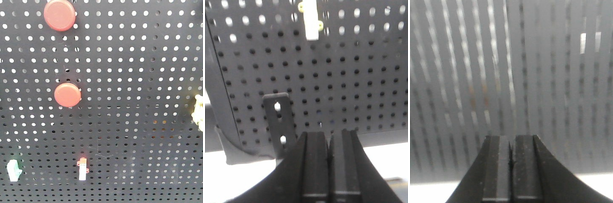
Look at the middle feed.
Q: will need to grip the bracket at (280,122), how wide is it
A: About 3.0 cm.
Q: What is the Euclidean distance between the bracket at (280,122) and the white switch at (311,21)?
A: Estimated: 12.4 cm.
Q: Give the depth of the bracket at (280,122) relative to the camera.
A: Approximately 25.3 cm.
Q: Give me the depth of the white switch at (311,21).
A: Roughly 19.8 cm.
